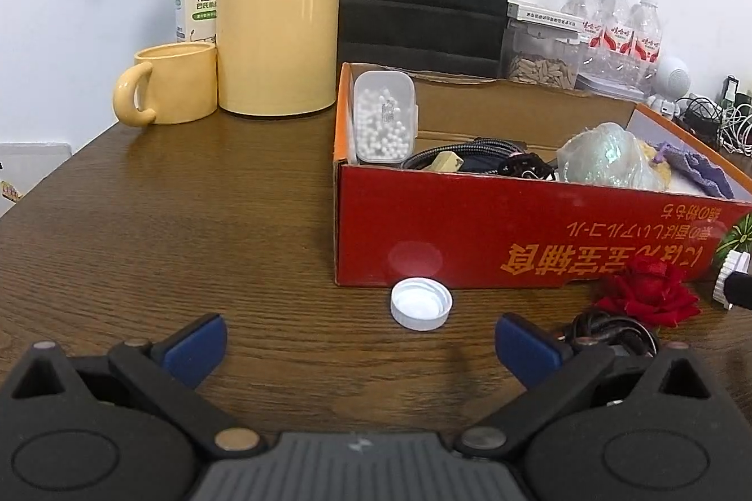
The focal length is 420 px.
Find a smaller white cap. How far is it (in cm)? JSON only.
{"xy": [422, 303], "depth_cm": 20.1}
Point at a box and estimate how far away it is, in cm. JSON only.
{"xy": [469, 231], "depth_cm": 20.0}
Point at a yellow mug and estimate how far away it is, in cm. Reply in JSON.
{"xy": [174, 79], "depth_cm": 39.5}
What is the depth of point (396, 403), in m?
0.162
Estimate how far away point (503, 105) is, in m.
0.398
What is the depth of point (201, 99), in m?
0.426
